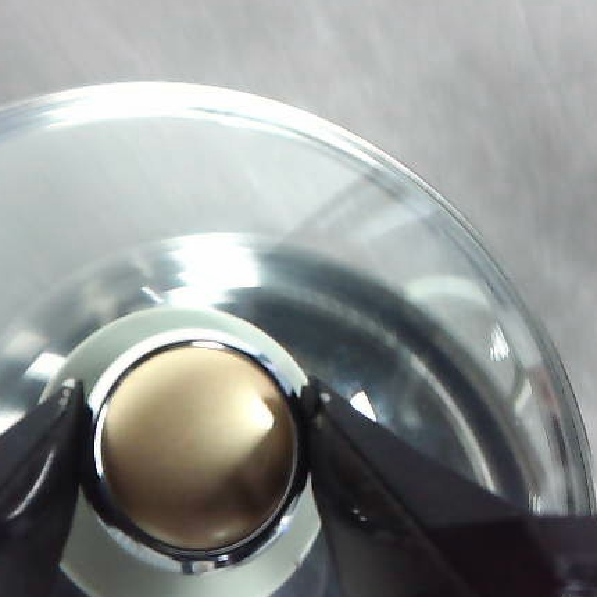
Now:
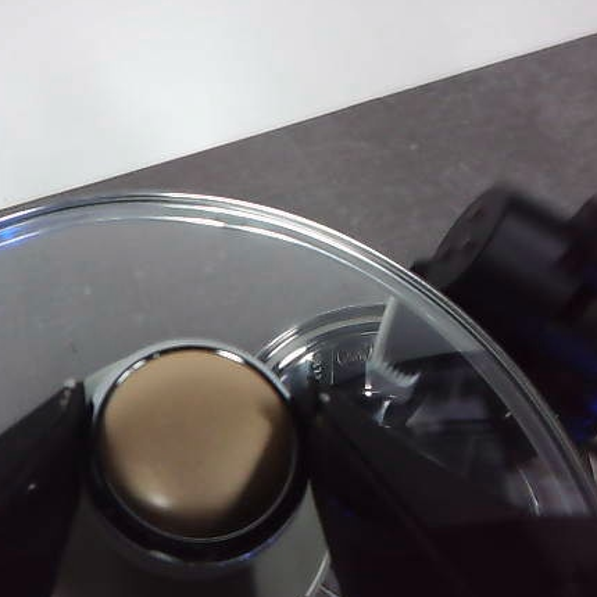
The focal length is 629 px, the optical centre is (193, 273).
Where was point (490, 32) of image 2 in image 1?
out of view
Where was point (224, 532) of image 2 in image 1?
moved
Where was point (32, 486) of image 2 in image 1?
on the gripper
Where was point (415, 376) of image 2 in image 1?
out of view
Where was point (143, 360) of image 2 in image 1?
moved
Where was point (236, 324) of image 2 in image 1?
out of view
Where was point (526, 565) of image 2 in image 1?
on the gripper
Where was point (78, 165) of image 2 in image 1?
out of view
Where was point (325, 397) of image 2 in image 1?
on the gripper
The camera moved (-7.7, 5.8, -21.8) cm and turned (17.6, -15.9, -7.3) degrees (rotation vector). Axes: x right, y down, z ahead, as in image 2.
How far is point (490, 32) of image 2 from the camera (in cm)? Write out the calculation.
Same point in image 1: out of view, so can't triangulate
Estimated depth: about 89.5 cm
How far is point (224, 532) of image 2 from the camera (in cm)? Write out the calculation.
Same point in image 1: it moved, so can't triangulate
Estimated depth: about 10.6 cm
